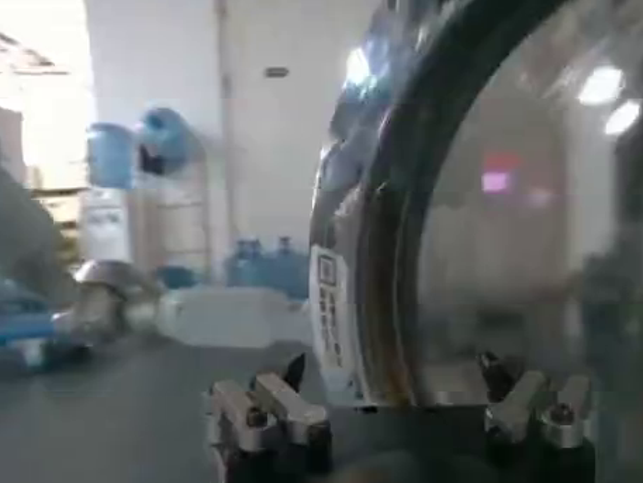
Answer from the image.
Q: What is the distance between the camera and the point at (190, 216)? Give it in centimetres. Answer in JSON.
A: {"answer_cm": 334.3}
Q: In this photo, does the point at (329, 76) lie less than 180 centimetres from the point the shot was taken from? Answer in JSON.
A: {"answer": false}
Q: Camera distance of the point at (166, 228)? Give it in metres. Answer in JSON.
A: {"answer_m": 3.344}
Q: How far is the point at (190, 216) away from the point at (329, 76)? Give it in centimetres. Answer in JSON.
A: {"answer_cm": 139.4}
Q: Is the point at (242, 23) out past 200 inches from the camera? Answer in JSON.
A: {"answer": false}
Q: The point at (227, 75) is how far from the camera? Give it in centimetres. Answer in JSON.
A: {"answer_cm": 331.3}
